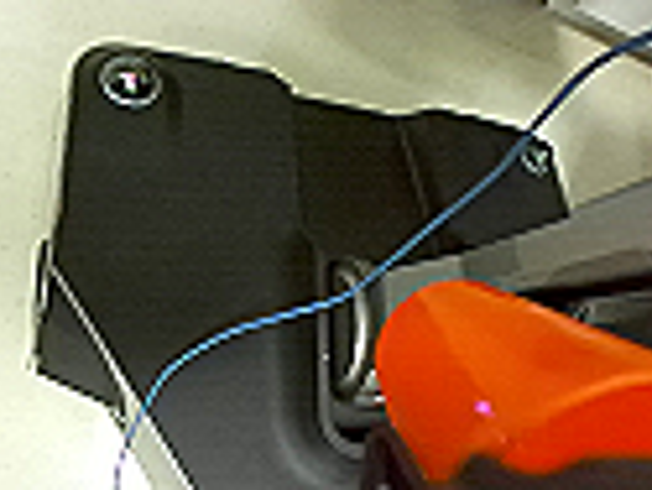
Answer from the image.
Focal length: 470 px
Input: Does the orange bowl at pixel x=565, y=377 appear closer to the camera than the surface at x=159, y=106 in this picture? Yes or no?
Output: Yes.
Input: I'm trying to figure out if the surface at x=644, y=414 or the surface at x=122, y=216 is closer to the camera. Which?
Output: surface at x=644, y=414
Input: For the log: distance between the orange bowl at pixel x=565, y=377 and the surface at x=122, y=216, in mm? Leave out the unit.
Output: 389
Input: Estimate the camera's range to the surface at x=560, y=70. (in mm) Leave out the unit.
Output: 1218
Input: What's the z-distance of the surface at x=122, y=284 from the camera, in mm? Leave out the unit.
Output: 389
